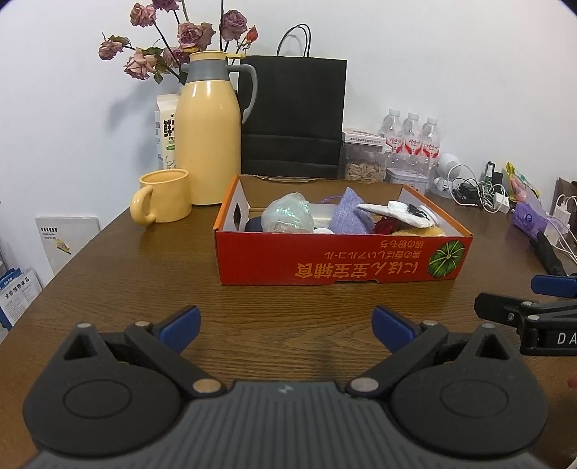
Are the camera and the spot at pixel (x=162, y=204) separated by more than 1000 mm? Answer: no
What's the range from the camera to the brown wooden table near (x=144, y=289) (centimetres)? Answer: 28.9 cm
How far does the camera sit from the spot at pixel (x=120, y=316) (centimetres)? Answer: 24.5 cm
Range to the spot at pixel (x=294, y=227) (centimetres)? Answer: 27.4 cm
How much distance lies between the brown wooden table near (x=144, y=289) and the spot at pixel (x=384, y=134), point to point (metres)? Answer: 0.672 m
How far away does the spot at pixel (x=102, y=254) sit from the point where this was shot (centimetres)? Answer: 34.8 cm
